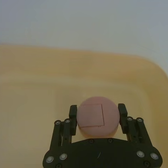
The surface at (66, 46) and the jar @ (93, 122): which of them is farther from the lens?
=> The surface at (66, 46)
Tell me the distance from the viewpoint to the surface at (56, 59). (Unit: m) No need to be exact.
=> Approx. 0.28 metres
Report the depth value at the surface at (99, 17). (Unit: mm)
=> Approx. 216 millimetres
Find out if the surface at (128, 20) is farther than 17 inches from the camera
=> No
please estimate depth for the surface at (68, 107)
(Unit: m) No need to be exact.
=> Approx. 0.26 metres
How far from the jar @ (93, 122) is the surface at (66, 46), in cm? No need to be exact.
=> Approx. 17 centimetres
